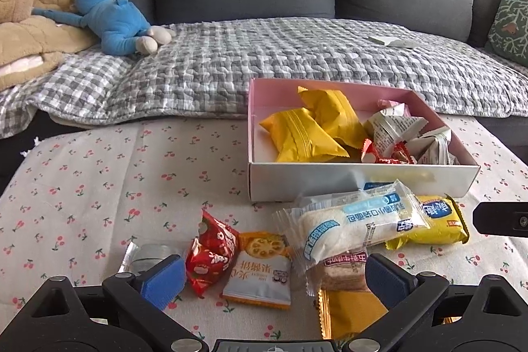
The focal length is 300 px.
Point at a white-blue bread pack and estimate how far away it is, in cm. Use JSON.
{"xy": [357, 228], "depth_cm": 21.3}
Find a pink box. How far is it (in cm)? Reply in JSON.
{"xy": [350, 181], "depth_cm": 28.2}
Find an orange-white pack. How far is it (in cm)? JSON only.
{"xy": [261, 275], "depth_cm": 22.2}
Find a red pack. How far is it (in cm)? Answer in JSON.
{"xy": [211, 253], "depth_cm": 21.6}
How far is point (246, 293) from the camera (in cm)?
21.3
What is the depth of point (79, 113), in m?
0.40
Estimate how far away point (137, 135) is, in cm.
39.7
